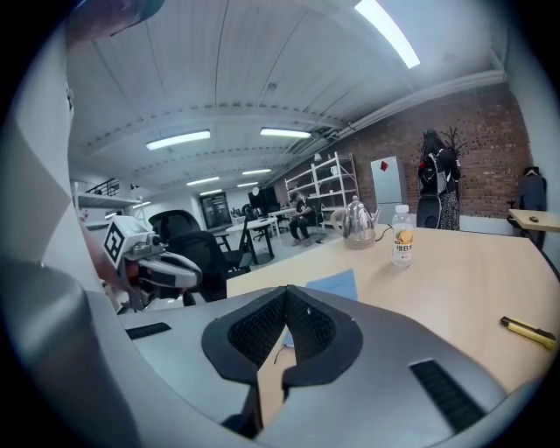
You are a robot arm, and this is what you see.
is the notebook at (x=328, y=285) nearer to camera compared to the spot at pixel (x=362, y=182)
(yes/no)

Yes.

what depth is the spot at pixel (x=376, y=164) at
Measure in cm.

~216.6 centimeters.

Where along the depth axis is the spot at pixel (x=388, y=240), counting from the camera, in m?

~0.555 meters.

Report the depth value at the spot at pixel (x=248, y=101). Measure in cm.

~181.3 centimeters.

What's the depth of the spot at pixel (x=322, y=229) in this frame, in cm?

~376.7 centimeters.

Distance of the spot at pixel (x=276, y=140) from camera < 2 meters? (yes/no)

No.

